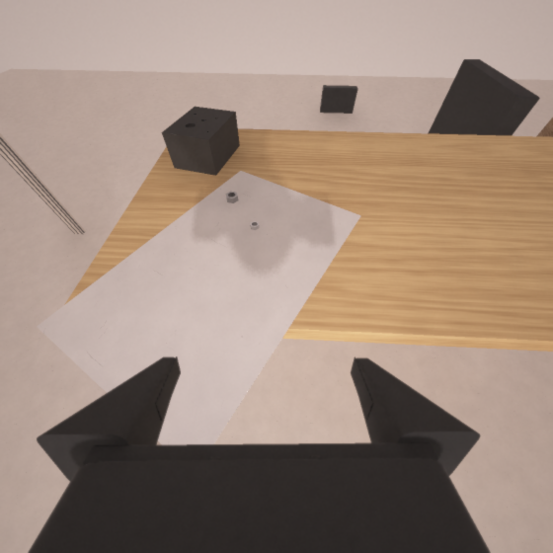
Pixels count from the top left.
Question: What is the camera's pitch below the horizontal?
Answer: 54°

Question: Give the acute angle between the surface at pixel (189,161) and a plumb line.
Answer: 0°

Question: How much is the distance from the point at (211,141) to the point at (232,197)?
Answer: 0.11 m

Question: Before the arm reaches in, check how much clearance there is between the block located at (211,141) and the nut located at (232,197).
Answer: 0.08 m

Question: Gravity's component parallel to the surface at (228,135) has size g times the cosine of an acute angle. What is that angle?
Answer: 0°

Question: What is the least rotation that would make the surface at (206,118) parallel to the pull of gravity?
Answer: 89°

